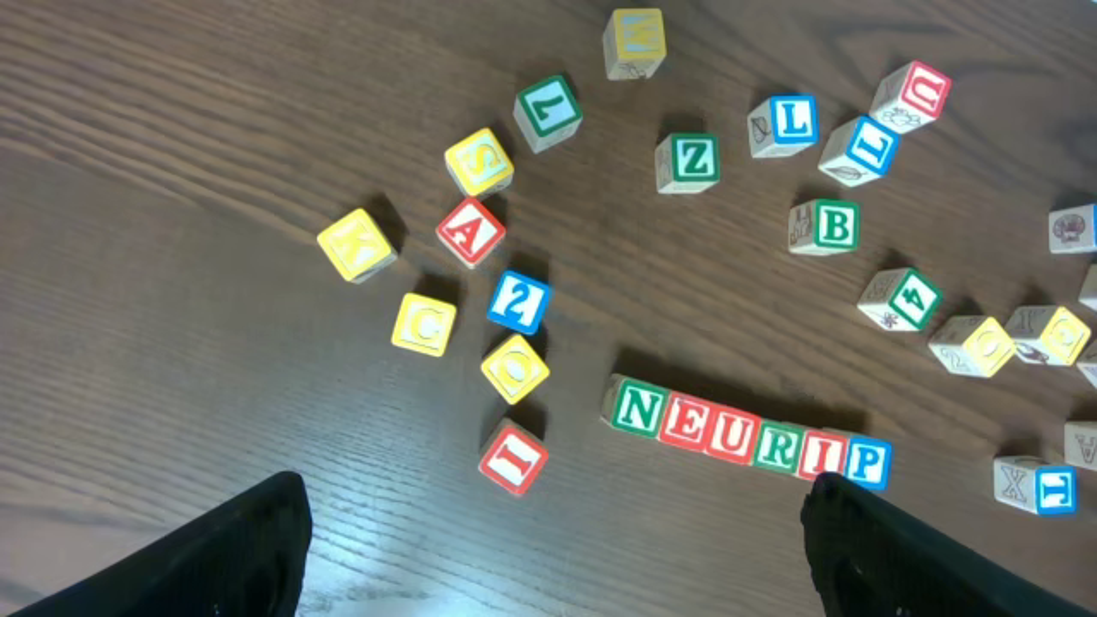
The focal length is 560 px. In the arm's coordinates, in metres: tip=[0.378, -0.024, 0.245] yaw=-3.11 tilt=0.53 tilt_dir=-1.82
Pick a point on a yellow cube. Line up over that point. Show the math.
Yellow cube: at (516, 369)
Where the gripper would land: (485, 382)
Gap right in the image ~ 0.016 m
Gap up in the image ~ 0.010 m
Image right, in the arm's axes = (cos(yaw), sin(yaw)) = (cos(-3.11), sin(-3.11)) = (-1.000, -0.032)
Image up, in the arm's axes = (-sin(yaw), cos(yaw)) = (0.032, -1.000)
Move = gap right * image right + gap up * image up = 0.016 * (-1.000, -0.032) + 0.010 * (0.032, -1.000) = (-0.016, -0.011) m
Target = tip + move = (0.378, -0.024) + (-0.016, -0.011) = (0.362, -0.035) m
Length of the move = sqrt((-0.016)**2 + (-0.011)**2) = 0.019 m
Lined up already (within 0.02 m)? 0.019 < 0.02, so yes
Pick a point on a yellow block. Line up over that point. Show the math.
Yellow block: at (429, 316)
Where the gripper would land: (485, 382)
Gap right in the image ~ -0.033 m
Gap up in the image ~ 0.040 m
Image right, in the arm's axes = (cos(yaw), sin(yaw)) = (cos(-3.11), sin(-3.11)) = (-1.000, -0.032)
Image up, in the arm's axes = (-sin(yaw), cos(yaw)) = (0.032, -1.000)
Move = gap right * image right + gap up * image up = -0.033 * (-1.000, -0.032) + 0.040 * (0.032, -1.000) = (0.034, -0.039) m
Target = tip + move = (0.378, -0.024) + (0.034, -0.039) = (0.412, -0.063) m
Length of the move = sqrt(0.034**2 + (-0.039)**2) = 0.052 m
Lined up already (within 0.02 m)? 0.052 >= 0.02, so no
